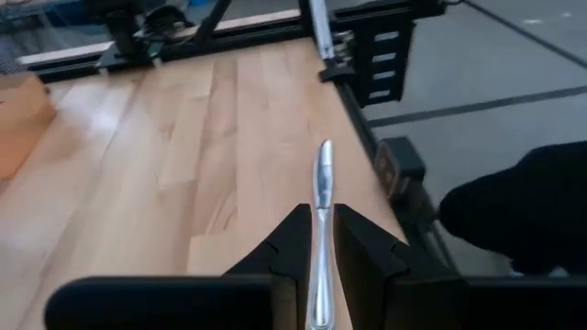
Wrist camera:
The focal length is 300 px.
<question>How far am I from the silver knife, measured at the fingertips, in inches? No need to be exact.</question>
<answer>6</answer>
